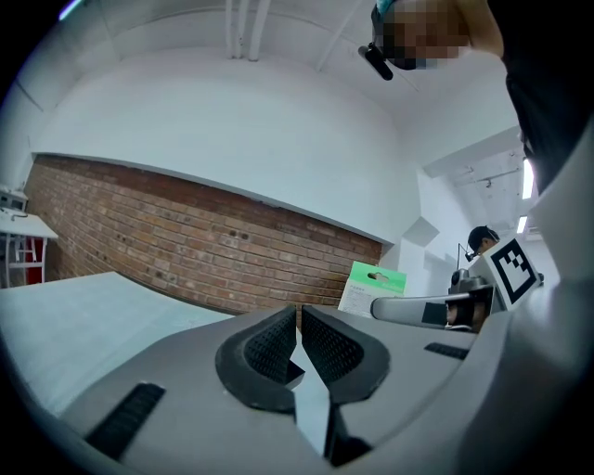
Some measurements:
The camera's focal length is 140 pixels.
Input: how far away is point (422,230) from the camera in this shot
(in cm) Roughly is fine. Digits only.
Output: 89
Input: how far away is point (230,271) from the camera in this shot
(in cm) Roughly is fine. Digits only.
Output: 73
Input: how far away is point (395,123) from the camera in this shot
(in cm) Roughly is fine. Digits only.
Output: 123
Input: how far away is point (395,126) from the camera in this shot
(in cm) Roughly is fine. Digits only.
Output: 123
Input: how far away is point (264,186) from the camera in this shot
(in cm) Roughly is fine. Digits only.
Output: 69
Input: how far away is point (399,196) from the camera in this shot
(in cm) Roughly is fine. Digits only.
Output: 99
